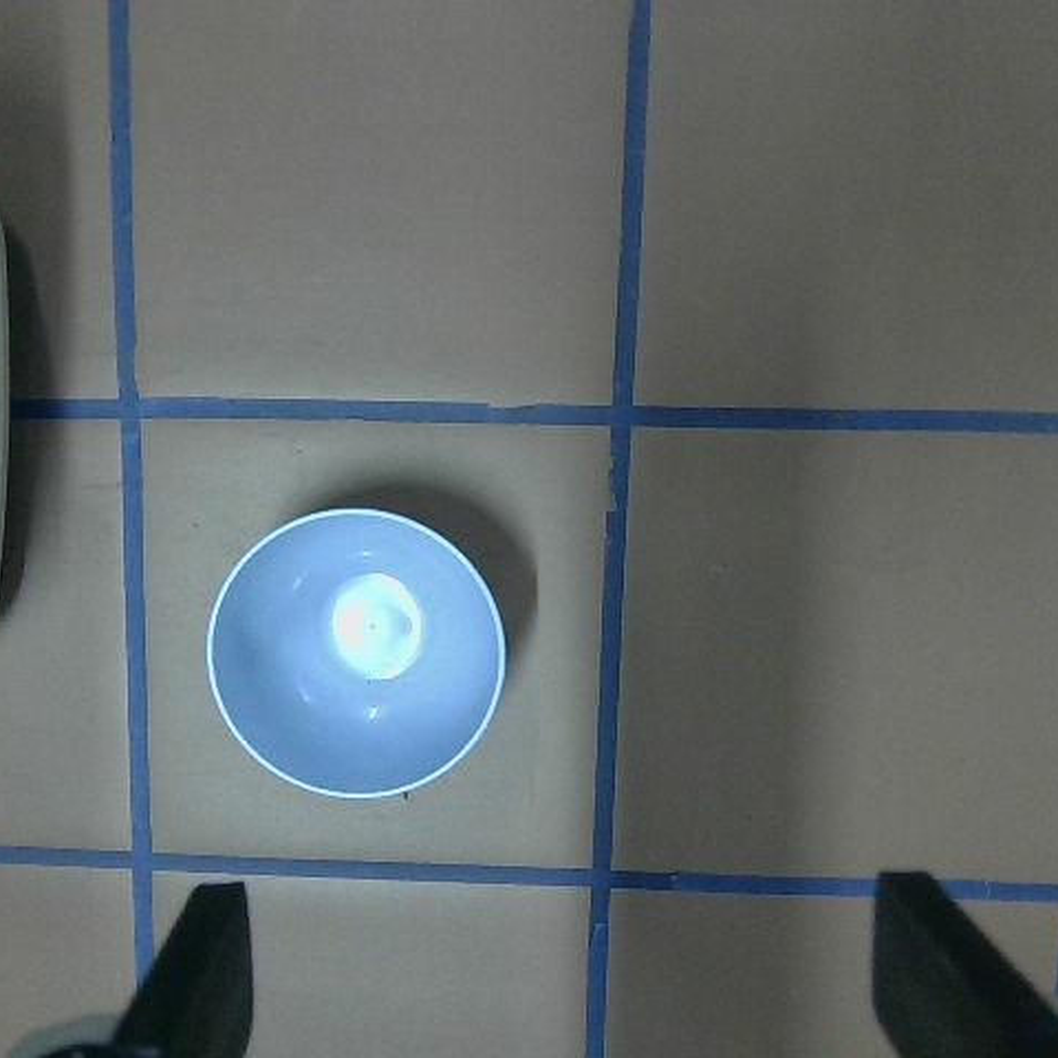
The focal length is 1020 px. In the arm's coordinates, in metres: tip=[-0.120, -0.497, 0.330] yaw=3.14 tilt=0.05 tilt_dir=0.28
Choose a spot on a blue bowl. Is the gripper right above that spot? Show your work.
Blue bowl: at (353, 651)
Going straight down, the gripper lands at: (537, 565)
Gap right in the picture ≈ -0.089 m
Gap up in the picture ≈ -0.039 m
Picture right, in the arm's axes = (cos(yaw), sin(yaw)) = (cos(3.14), sin(3.14)) = (-1.000, 0.002)
Picture up, in the arm's axes = (-sin(yaw), cos(yaw)) = (-0.002, -1.000)
Move = gap right × picture right + gap up × picture up = -0.089 × (-1.000, 0.002) + (-0.039) × (-0.002, -1.000) = (0.089, 0.039) m
Goal = tip + move = (-0.120, -0.497) + (0.089, 0.039) = (-0.031, -0.458) m
Distance to move = √(0.089² + 0.039²) = 0.097 m
Lined up (within 0.02 m)? 0.097 ≥ 0.02, so no
